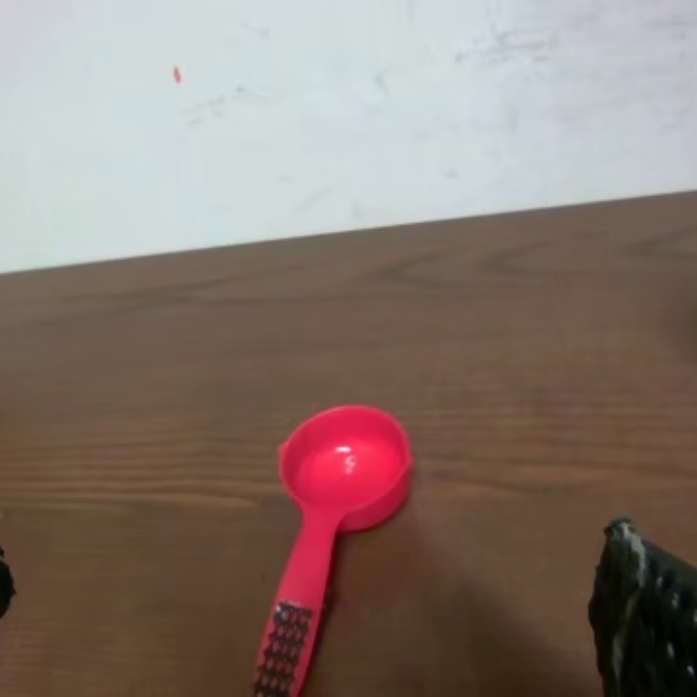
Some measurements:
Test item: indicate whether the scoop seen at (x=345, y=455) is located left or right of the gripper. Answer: Confirmed: right.
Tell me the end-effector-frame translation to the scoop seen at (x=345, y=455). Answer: Move 2.2 centimeters right, 12.5 centimeters down and 20.3 centimeters forward.
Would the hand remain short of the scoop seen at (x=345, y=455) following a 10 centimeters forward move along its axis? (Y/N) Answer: Y.
